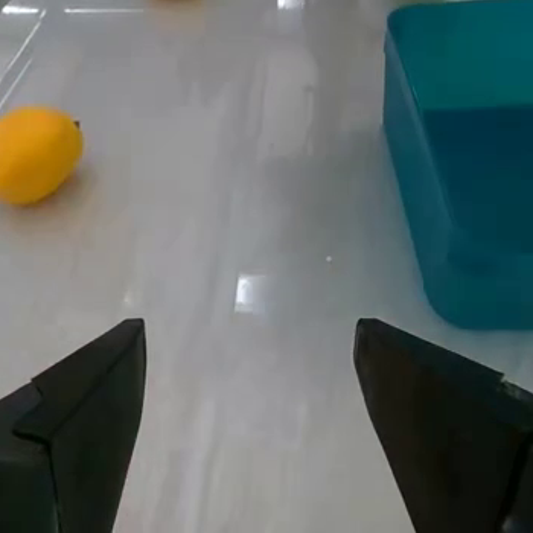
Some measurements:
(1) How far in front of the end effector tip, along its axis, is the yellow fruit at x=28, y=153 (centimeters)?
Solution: 19cm
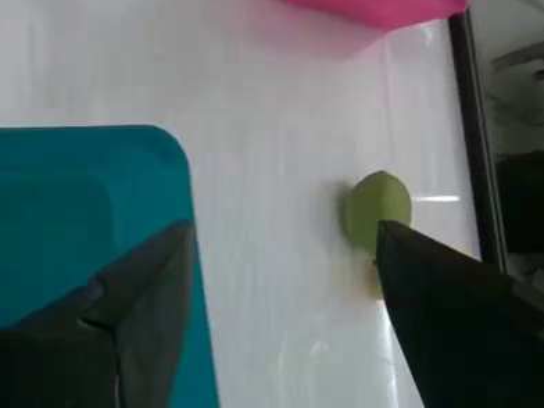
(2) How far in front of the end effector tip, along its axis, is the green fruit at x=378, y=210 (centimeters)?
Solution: 19cm
